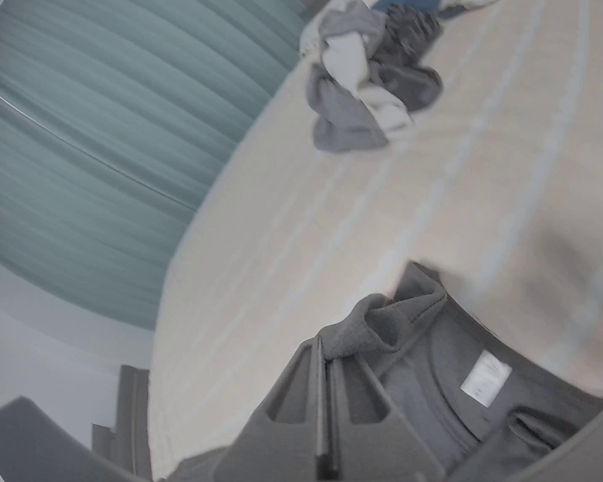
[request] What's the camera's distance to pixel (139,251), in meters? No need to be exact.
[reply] 1.62 meters
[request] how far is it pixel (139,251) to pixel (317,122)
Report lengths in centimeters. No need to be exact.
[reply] 190 centimeters
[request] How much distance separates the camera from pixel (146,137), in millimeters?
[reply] 1179 millimeters
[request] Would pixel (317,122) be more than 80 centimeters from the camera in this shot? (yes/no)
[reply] no
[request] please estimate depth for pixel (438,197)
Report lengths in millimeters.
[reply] 176 millimeters
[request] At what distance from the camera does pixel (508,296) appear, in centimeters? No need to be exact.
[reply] 11 centimeters
